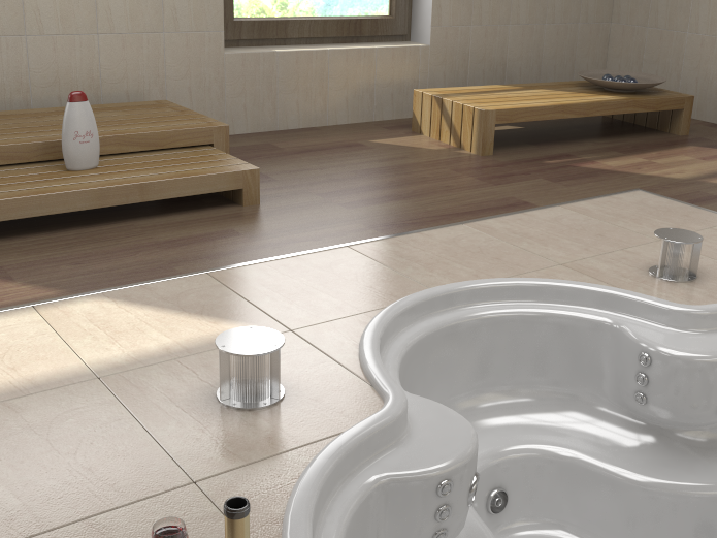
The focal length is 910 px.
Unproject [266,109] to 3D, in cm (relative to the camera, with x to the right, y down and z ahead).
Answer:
(-46, -80, 465)

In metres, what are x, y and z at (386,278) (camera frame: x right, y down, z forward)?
(0.08, 0.03, 2.76)

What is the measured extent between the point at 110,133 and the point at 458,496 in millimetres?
2174

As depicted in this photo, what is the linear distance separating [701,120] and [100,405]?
178 inches

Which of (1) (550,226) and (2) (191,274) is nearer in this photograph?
(2) (191,274)

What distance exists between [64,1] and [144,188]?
49.8 inches

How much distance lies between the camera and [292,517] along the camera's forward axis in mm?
1593

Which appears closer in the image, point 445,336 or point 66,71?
point 445,336

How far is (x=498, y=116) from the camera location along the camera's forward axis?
14.1 ft

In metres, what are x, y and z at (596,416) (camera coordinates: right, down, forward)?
(0.71, 0.44, 2.69)

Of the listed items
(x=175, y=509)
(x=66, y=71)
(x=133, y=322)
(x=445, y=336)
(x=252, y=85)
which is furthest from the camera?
(x=252, y=85)

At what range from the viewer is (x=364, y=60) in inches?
193

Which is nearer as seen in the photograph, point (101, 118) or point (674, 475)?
point (674, 475)

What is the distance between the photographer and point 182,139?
3635 mm

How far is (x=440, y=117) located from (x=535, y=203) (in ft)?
3.83

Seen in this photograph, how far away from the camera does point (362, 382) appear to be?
2115 millimetres

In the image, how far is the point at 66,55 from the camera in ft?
13.2

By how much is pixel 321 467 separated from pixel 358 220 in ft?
5.42

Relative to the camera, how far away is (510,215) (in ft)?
11.2

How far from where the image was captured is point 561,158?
4.35m

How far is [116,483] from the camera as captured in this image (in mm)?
1717

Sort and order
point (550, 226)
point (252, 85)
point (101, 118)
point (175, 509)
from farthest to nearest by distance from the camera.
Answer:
point (252, 85), point (101, 118), point (550, 226), point (175, 509)

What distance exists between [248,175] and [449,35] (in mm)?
2227
